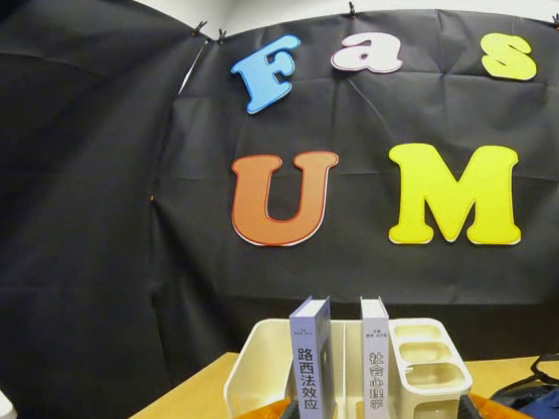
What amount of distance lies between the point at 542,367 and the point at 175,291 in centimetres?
104.9

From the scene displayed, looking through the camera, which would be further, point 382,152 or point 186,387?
point 382,152

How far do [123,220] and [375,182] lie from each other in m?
0.72

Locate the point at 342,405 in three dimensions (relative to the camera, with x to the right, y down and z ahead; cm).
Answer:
(9.0, 39.6, 46.3)

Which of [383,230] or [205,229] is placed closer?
[383,230]

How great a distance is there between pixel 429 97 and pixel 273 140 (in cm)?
46.8

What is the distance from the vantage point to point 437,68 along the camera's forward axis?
81.0 centimetres

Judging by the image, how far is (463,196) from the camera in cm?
69.9

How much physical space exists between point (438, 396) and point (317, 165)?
71.2cm

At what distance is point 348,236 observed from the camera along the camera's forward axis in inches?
31.15

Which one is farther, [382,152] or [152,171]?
[152,171]

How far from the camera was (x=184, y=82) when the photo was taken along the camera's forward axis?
1.09 metres

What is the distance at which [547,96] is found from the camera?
2.129ft

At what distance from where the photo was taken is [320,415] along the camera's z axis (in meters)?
0.33

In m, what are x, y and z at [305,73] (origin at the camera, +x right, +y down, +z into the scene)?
(0.048, -0.509, 0.967)

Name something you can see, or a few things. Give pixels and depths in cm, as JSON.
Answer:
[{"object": "cream bookshelf", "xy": [259, 375], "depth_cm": 49.4}, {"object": "white book", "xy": [375, 369], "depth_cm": 33.4}, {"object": "grey-blue book", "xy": [313, 369], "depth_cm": 35.0}]

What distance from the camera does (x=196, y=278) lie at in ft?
2.96

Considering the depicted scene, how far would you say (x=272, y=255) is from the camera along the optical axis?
84.2 cm
